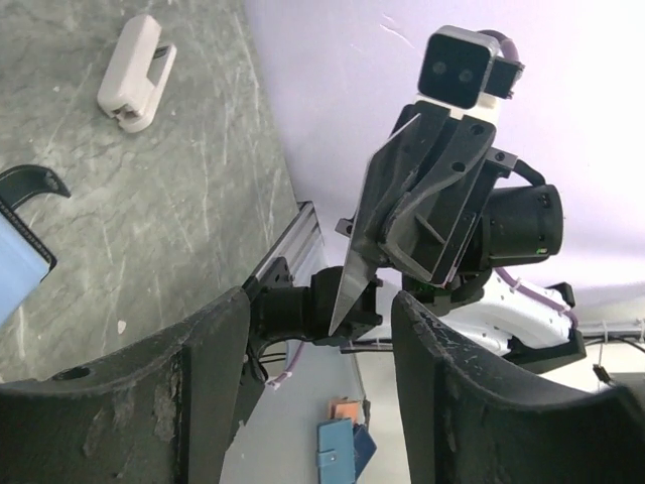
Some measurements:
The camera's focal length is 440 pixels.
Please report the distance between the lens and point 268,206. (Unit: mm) 633 mm.
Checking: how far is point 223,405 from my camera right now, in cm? 11.5 cm.
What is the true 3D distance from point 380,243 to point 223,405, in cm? 10.1 cm.
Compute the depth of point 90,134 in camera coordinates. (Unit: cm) 34.0 cm.
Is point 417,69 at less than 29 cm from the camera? Nope.
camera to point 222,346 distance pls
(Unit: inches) 4.5 in.
